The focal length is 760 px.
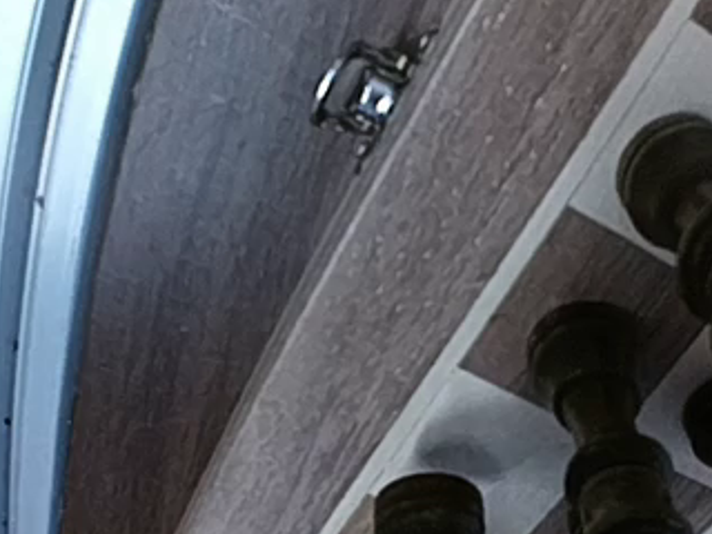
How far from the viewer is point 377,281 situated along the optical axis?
0.359ft

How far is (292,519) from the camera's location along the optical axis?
0.13 m

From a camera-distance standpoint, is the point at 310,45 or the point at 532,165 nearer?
the point at 532,165

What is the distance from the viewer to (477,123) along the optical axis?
3.84 inches

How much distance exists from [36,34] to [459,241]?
8.3 centimetres

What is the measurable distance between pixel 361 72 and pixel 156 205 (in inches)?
1.94

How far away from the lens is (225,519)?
134 mm

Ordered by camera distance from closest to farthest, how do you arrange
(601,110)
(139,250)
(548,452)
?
(601,110)
(548,452)
(139,250)

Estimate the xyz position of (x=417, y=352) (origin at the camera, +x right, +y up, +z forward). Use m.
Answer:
(0.009, -0.013, 0.114)

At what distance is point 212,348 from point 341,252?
0.164 ft

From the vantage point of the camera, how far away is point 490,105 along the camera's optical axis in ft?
0.32

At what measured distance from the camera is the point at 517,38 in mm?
92

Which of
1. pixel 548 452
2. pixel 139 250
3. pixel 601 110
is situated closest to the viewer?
pixel 601 110

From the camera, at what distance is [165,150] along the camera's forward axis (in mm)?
130

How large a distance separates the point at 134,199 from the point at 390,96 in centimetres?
5.5

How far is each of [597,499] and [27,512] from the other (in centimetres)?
15.5

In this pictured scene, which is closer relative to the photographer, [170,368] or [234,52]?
[234,52]

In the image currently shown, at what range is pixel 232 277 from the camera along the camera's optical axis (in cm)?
13.9

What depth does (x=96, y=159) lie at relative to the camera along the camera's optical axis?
0.433 ft

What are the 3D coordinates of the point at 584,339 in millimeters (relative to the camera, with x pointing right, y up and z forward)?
(31, -10, 100)

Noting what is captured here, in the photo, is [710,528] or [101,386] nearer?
[710,528]

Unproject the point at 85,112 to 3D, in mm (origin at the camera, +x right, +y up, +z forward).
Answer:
(-49, 28, 128)
